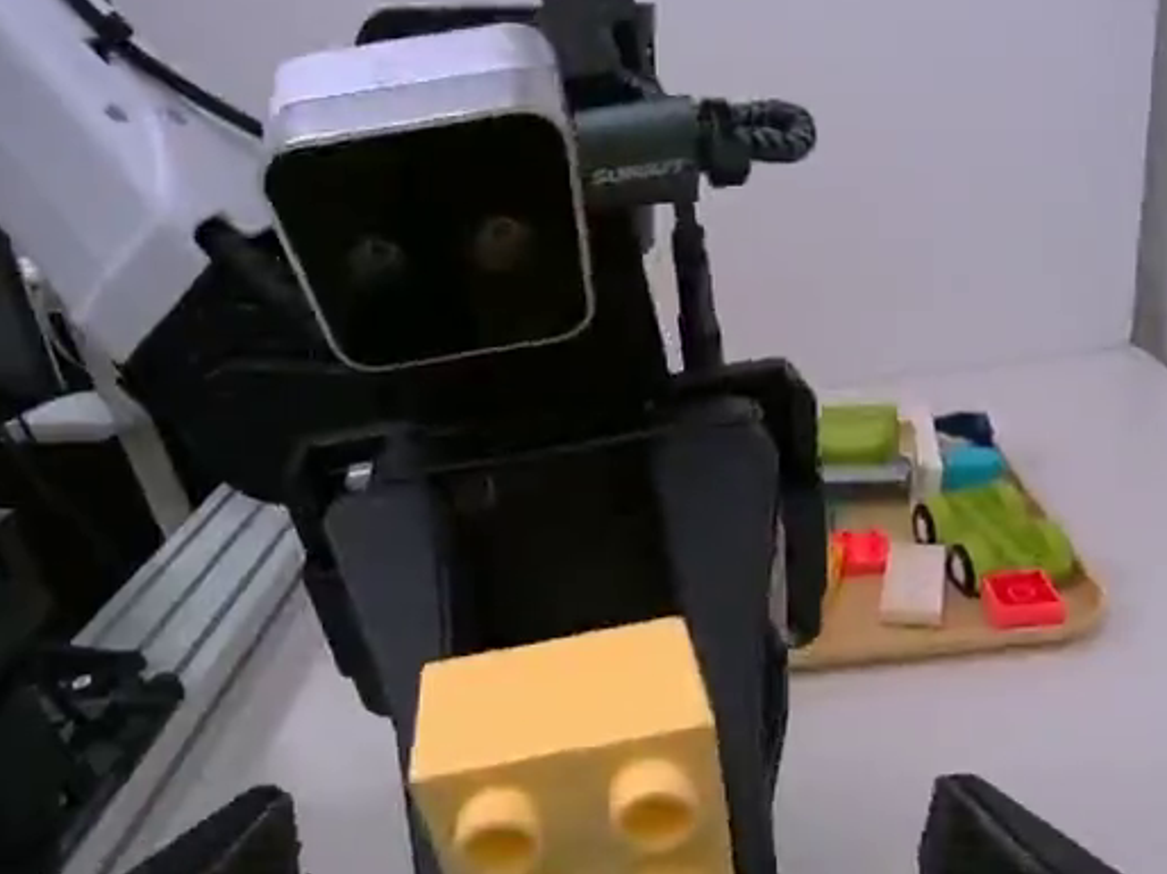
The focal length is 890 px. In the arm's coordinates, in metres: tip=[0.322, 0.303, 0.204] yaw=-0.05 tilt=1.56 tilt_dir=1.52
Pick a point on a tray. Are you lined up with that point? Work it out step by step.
Tray: pixel (968, 634)
Spot straight below the gripper: (615, 829)
Offset right in the image ≈ 0.150 m
Offset up in the image ≈ 0.314 m
Image right, in the arm's axes = (cos(yaw), sin(yaw)) = (cos(-0.05), sin(-0.05)) = (0.999, -0.050)
Image up, in the arm's axes = (-sin(yaw), cos(yaw)) = (0.050, 0.999)
Move = offset right * image right + offset up * image up = 0.150 * (0.999, -0.050) + 0.314 * (0.050, 0.999) = (0.166, 0.306) m
New position = tip + move = (0.322, 0.303) + (0.166, 0.306) = (0.488, 0.609) m
Length of the move = sqrt(0.166^2 + 0.306^2) = 0.348 m
Lined up (within 0.02 m)? 0.348 >= 0.02, so no
